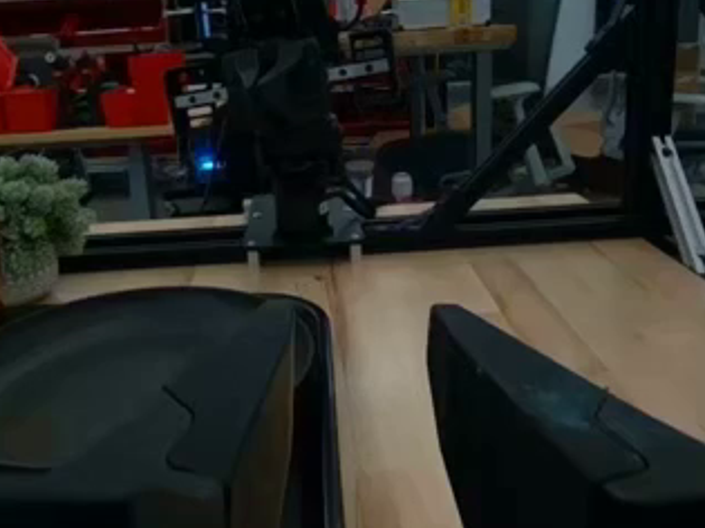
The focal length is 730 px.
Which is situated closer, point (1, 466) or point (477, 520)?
point (477, 520)

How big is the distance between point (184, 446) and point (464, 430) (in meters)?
0.041

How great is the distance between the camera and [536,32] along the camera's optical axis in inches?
100.93

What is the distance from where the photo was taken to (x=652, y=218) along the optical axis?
2.511ft

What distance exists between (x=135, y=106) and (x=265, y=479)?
211.4 centimetres

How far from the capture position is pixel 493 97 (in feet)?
7.901

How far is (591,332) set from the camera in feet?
1.864

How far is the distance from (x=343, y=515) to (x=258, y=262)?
41.0 cm

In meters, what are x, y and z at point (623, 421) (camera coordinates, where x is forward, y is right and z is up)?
(0.073, 0.026, -0.015)

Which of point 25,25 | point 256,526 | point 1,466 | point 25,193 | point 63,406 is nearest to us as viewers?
point 256,526

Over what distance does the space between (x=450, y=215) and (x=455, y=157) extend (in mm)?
1966

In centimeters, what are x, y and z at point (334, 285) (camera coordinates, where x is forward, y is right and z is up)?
(68.4, -1.8, -1.9)

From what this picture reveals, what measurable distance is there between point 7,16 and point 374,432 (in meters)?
3.735

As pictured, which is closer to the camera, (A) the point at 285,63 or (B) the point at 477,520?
(B) the point at 477,520

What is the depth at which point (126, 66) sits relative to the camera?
215.3 cm

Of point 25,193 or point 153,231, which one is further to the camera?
point 153,231

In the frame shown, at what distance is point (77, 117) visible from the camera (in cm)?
209.4

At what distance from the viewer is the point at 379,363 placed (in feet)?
1.751

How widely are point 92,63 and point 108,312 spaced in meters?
1.850

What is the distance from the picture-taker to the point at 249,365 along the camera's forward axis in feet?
0.271

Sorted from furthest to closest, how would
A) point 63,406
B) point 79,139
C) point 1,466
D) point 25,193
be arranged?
point 79,139
point 25,193
point 63,406
point 1,466

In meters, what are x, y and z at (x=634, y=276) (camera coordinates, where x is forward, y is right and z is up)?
(0.675, 0.254, -0.010)

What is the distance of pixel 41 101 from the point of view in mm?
2034
